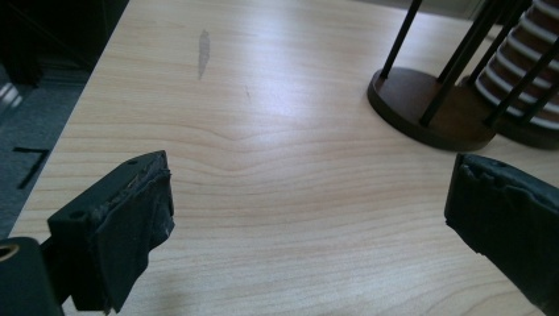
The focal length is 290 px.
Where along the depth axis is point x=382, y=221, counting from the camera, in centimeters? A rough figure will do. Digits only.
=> 15
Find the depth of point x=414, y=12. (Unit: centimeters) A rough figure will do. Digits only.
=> 22
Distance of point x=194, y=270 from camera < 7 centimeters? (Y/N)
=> N
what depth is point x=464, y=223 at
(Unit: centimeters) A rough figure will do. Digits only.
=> 8
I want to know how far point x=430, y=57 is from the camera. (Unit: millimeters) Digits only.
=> 355
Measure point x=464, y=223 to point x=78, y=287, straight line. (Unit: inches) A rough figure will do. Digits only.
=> 4
